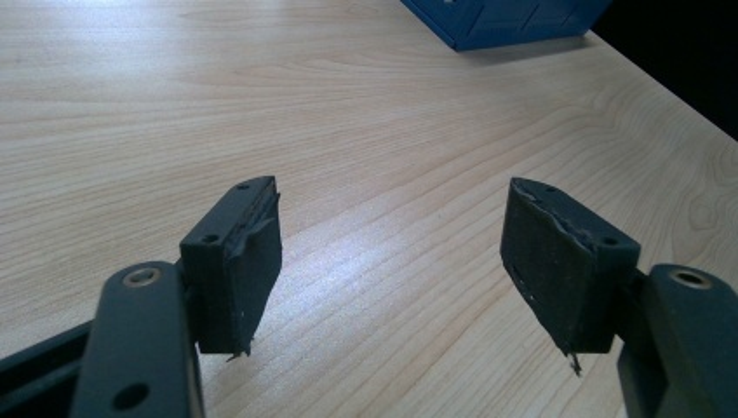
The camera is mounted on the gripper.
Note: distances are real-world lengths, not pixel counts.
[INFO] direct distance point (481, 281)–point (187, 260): 14.1 cm
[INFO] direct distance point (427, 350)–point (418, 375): 1.1 cm
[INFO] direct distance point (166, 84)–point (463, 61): 21.9 cm
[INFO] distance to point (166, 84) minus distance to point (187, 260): 11.5 cm
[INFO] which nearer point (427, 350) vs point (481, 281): point (427, 350)
